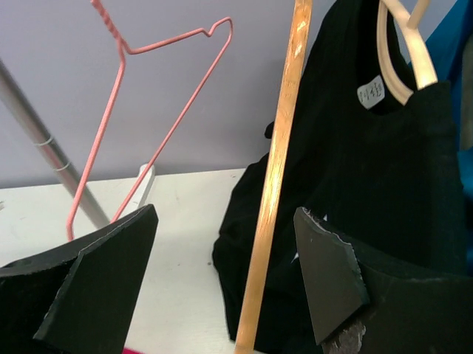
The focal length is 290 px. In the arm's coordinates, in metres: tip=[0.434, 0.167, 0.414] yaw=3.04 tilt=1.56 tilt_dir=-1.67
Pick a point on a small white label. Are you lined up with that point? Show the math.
Small white label: pixel (370, 92)
Spot straight below the gripper: (238, 344)
Gap right in the picture ≈ 0.122 m
Gap up in the picture ≈ 0.141 m
Picture right, in the arm's axes = (cos(yaw), sin(yaw)) = (cos(3.04), sin(3.04)) = (-0.995, 0.101)
Picture up, in the arm's axes = (-sin(yaw), cos(yaw)) = (-0.101, -0.995)
Move = gap right · picture right + gap up · picture up = 0.122 · (-0.995, 0.101) + 0.141 · (-0.101, -0.995) = (-0.136, -0.128) m
Goal = tip + move = (0.434, 0.167) + (-0.136, -0.128) = (0.298, 0.039) m
Length of the move = √((-0.136)² + (-0.128)²) = 0.187 m
Lined up (within 0.02 m)? 0.187 ≥ 0.02, so no
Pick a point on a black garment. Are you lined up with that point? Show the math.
Black garment: pixel (375, 169)
Spot straight below the gripper: (238, 344)
Gap right in the picture ≈ 0.104 m
Gap up in the picture ≈ 0.057 m
Picture right, in the arm's axes = (cos(yaw), sin(yaw)) = (cos(3.04), sin(3.04)) = (-0.995, 0.101)
Picture up, in the arm's axes = (-sin(yaw), cos(yaw)) = (-0.101, -0.995)
Move = gap right · picture right + gap up · picture up = 0.104 · (-0.995, 0.101) + 0.057 · (-0.101, -0.995) = (-0.109, -0.046) m
Goal = tip + move = (0.434, 0.167) + (-0.109, -0.046) = (0.325, 0.121) m
Length of the move = √((-0.109)² + (-0.046)²) = 0.118 m
Lined up (within 0.02 m)? 0.118 ≥ 0.02, so no
